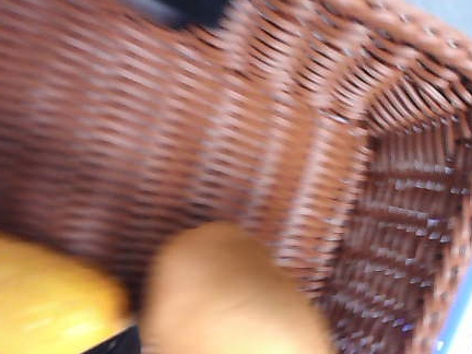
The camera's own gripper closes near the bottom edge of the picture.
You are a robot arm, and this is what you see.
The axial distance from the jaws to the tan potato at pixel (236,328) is 0.065m.
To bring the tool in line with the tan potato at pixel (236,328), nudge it left.
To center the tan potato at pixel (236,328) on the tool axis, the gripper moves 0.030m to the left and 0.034m down.
